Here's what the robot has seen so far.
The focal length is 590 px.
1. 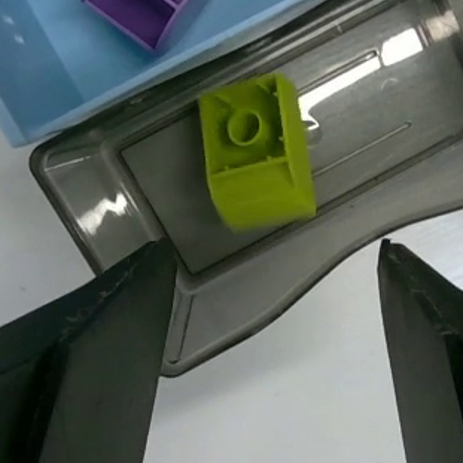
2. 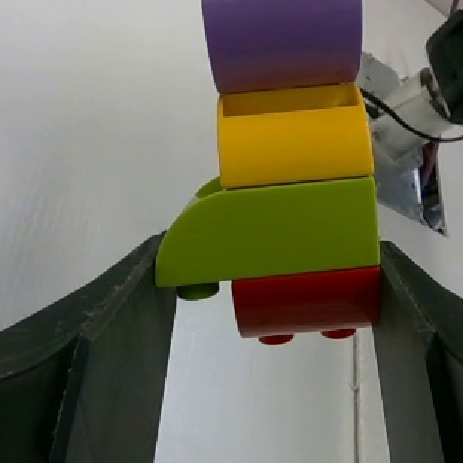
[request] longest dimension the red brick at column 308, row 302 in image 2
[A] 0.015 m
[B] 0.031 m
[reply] B
